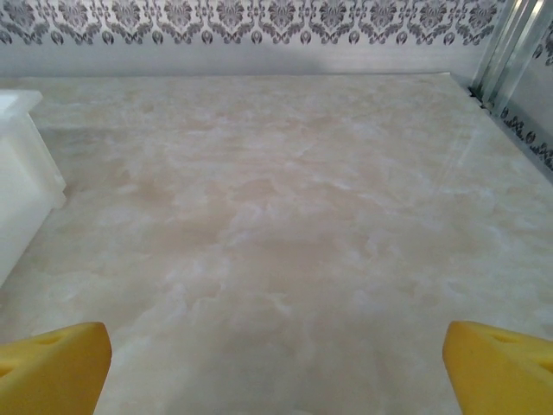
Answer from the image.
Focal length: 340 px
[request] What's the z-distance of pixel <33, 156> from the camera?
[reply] Approximately 0.222 meters.
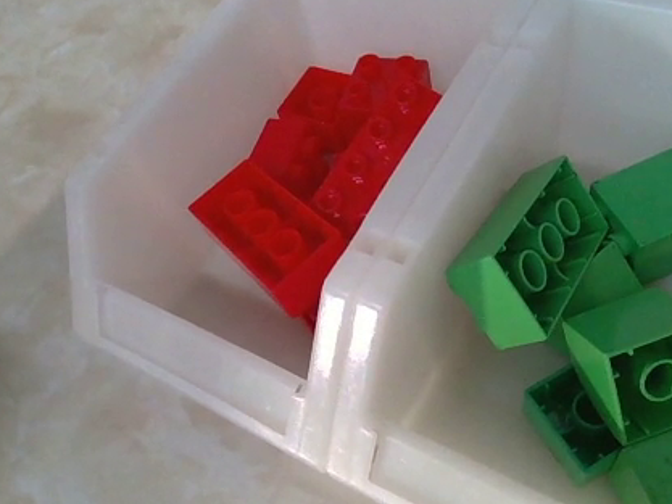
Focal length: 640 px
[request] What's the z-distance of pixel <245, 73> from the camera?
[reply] Approximately 0.276 meters.
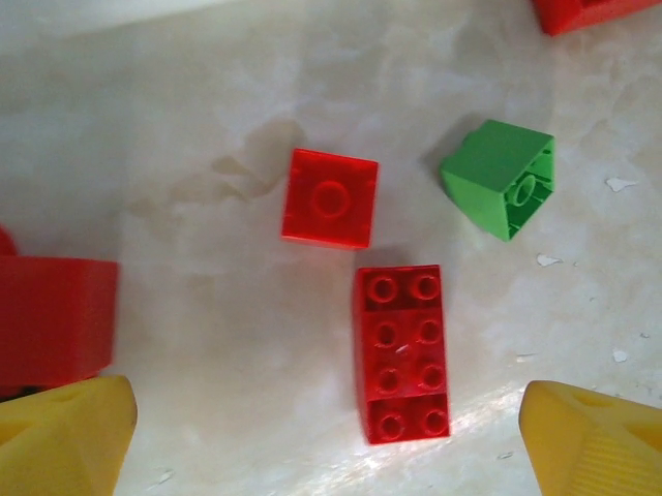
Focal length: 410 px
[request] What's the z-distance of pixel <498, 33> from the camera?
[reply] Approximately 0.183 meters.
